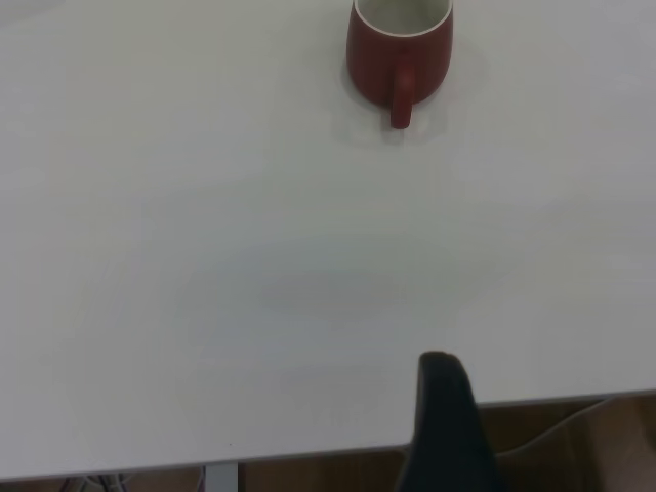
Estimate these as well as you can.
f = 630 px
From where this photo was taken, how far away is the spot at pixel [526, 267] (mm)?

504 mm.

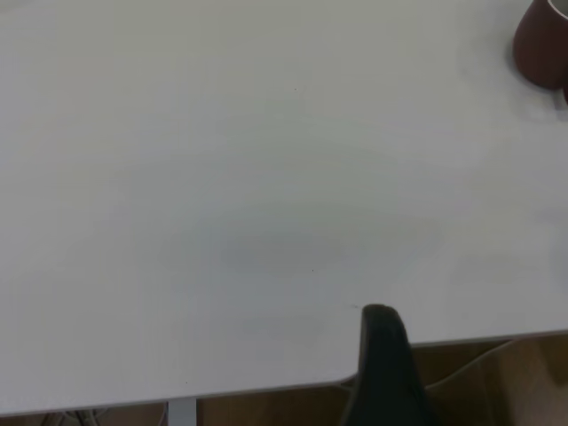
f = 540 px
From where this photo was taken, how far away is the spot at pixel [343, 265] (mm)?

490 mm.

